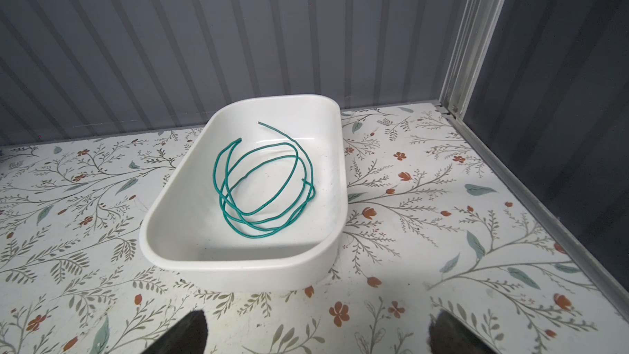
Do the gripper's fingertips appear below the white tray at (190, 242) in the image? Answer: Yes.
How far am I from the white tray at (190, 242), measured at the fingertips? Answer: About 17.8 centimeters from the white tray at (190, 242).
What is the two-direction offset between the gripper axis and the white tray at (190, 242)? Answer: It's 12.2 centimeters left and 5.3 centimeters down in the gripper's frame.
